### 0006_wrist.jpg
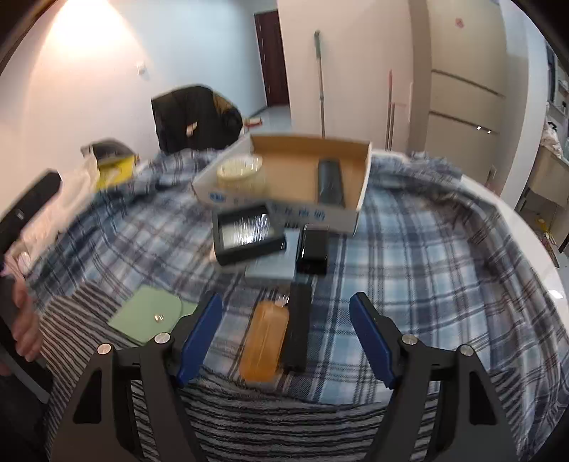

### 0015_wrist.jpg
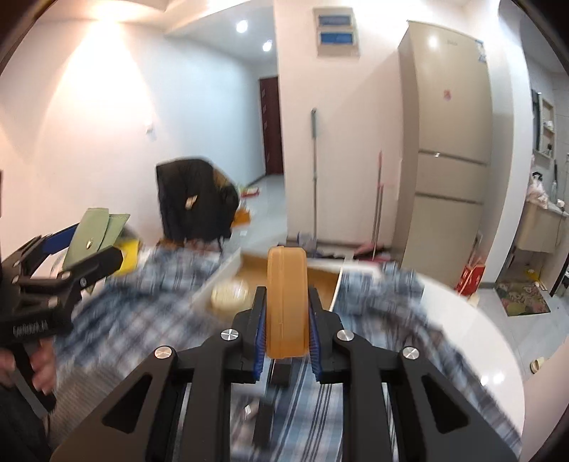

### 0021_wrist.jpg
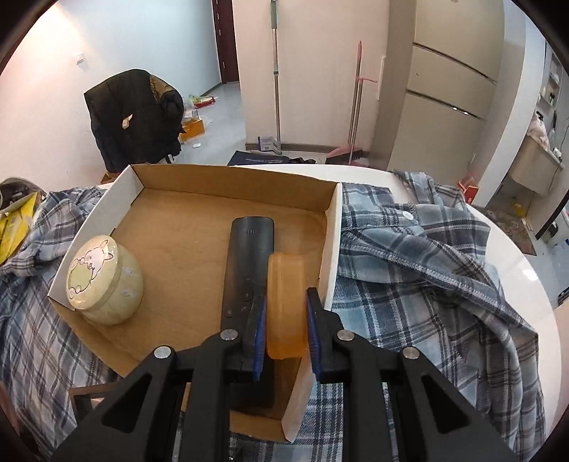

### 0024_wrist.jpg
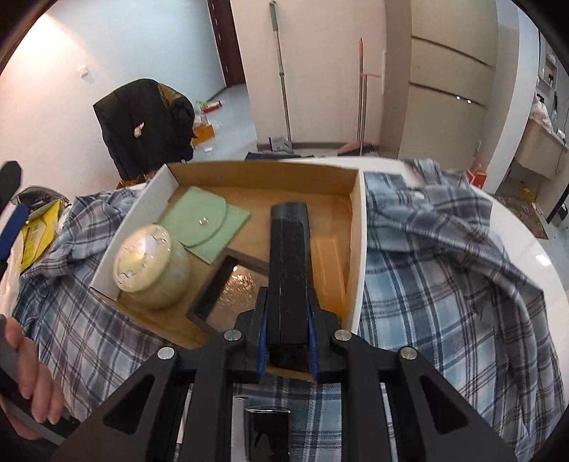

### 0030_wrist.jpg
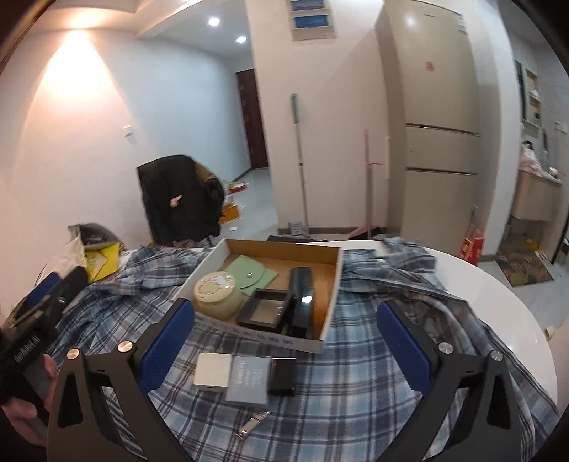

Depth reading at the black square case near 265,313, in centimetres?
32.2 centimeters
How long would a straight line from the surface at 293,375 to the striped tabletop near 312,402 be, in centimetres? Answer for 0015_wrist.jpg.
5.3 centimeters
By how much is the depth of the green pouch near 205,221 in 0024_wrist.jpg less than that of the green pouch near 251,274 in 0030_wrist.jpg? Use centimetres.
16.9 centimeters
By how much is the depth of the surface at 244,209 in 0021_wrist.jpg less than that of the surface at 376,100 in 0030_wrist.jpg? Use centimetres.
104.0 centimeters
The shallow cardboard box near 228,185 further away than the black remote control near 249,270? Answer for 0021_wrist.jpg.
yes
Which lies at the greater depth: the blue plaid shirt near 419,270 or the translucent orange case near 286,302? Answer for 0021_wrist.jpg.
the blue plaid shirt
